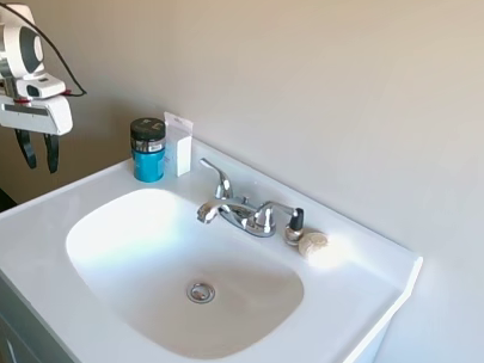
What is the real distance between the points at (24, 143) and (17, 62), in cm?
25.1
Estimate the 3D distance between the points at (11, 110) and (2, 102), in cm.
2.6
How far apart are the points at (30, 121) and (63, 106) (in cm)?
9.1
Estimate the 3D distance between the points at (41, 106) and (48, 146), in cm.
9.0
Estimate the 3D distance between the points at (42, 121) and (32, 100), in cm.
4.6
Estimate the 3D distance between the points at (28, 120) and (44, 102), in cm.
8.7
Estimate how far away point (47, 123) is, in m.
0.972
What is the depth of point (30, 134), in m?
1.055
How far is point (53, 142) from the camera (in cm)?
101.9
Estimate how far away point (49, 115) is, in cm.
95.7
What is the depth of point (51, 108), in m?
0.939
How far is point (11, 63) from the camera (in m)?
0.842
